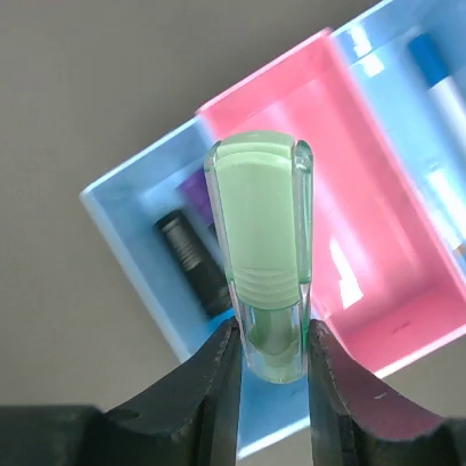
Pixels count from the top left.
**the translucent green marker how wide**
Maybe 2.4 centimeters.

**From this vantage point, how far off is the translucent green marker?**
Looks like 10.8 centimeters.

